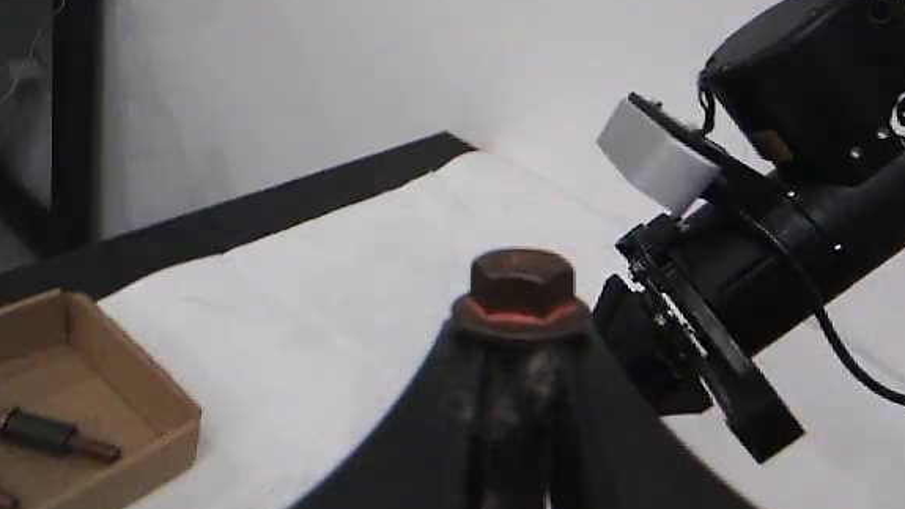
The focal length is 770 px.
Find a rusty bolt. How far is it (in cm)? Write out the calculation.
Location: (529, 282)
Edge pixels: (470, 278), (574, 286)
Span in the image = √((574 − 470)² + (286 − 278)²) = 104 px
Physical span ≈ 1.5 cm
Depth = focal length × physical span / span in the image = 770 × 1.5 / 104 = 11.1 cm
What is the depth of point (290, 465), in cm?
49.8
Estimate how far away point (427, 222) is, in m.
0.784
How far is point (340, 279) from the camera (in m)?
0.672
